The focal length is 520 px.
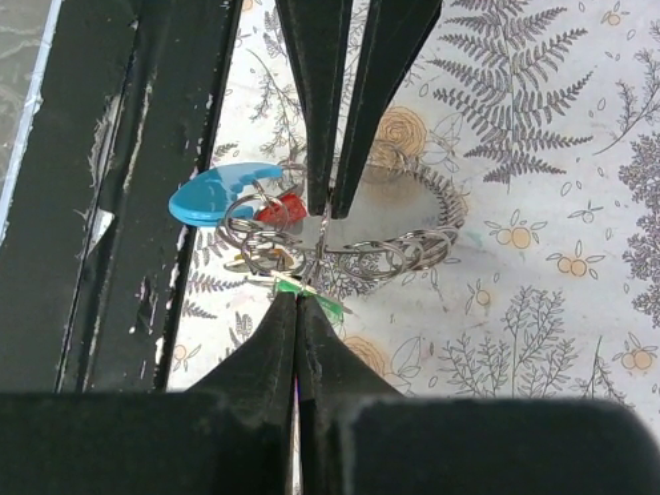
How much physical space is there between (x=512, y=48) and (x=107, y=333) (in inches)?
12.24

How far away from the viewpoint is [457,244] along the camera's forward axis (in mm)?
316

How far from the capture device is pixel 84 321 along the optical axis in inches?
12.32

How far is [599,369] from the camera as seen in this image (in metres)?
0.30

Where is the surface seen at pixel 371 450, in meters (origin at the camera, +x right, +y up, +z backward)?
(0.003, -0.013, -0.033)

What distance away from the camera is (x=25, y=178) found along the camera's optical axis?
1.076 feet

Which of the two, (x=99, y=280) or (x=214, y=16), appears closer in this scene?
(x=99, y=280)

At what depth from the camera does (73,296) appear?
0.31 metres

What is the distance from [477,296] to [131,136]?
0.24m

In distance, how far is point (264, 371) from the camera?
0.09 metres

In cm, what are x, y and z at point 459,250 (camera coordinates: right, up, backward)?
(7.7, -0.2, -31.5)

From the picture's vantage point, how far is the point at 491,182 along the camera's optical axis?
0.32m

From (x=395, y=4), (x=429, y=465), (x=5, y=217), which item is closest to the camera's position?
(x=429, y=465)

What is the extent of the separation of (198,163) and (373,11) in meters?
0.23

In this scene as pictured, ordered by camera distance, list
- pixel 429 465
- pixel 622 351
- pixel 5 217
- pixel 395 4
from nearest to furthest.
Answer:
1. pixel 429 465
2. pixel 395 4
3. pixel 622 351
4. pixel 5 217

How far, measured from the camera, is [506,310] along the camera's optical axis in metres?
0.31

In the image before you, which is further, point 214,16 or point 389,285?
point 214,16

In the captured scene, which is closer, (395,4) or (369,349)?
(395,4)

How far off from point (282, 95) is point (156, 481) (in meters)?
0.33

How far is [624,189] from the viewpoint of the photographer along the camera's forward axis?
0.32 metres

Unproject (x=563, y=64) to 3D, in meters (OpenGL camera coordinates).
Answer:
(0.146, 0.115, -0.332)

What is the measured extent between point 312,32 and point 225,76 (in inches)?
9.19

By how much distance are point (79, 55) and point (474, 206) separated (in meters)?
0.28
